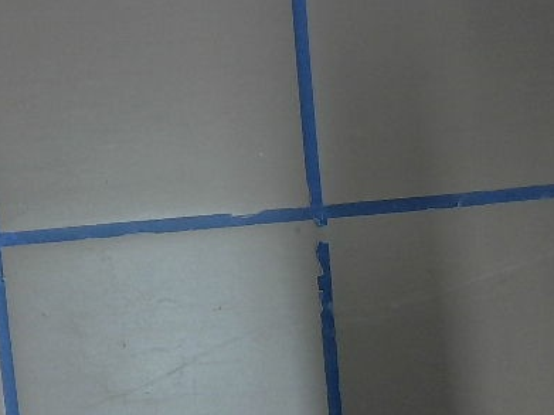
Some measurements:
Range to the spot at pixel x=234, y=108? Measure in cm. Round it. about 47 centimeters
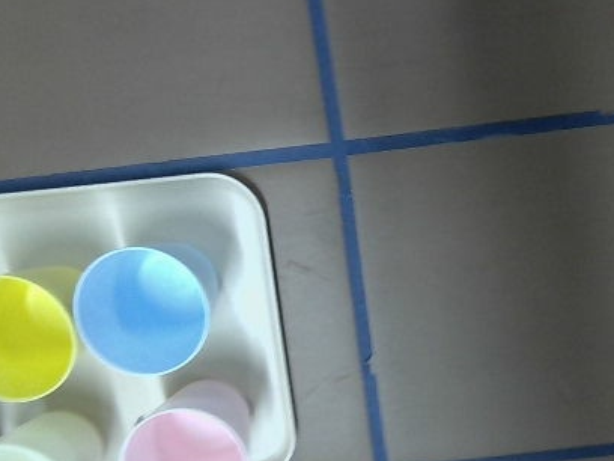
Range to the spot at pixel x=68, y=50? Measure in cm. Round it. about 45 centimeters
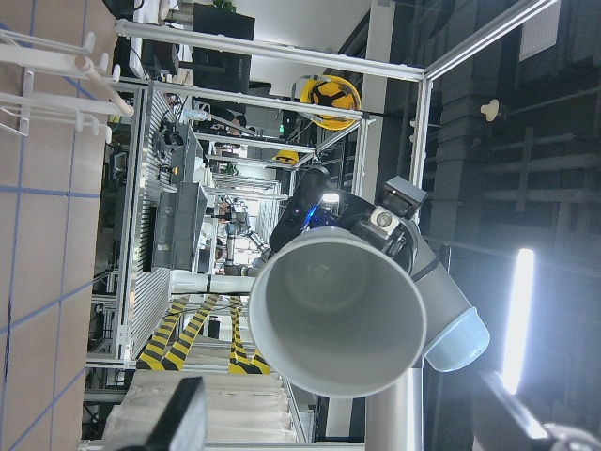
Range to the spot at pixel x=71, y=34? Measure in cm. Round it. about 90 centimeters
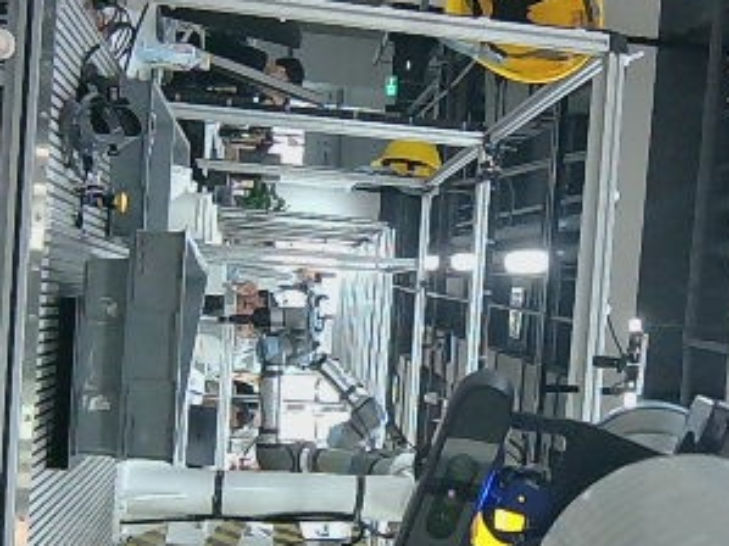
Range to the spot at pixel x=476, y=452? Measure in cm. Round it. about 38 centimeters
